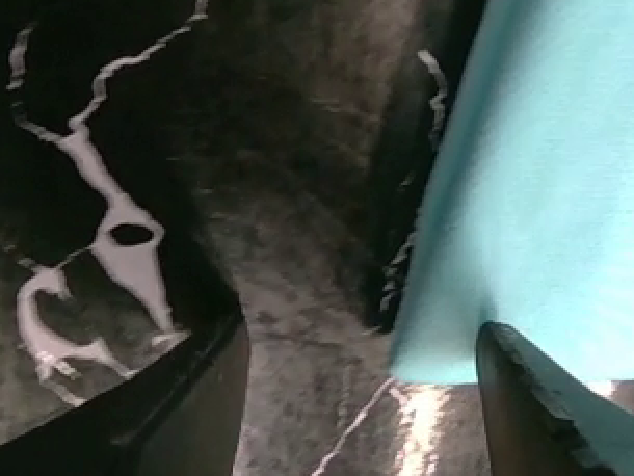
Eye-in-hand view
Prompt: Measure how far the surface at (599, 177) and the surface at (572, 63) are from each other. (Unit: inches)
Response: Estimated: 0.9 inches.

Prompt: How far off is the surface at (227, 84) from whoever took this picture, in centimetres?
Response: It's about 12.5 centimetres away.

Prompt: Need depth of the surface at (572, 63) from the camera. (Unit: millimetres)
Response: The camera is 129 millimetres from the surface at (572, 63).

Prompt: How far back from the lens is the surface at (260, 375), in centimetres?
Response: The surface at (260, 375) sits about 16.1 centimetres away.

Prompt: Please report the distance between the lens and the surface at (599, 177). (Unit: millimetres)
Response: The camera is 142 millimetres from the surface at (599, 177).

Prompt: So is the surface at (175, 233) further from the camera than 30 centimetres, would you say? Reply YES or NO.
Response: NO

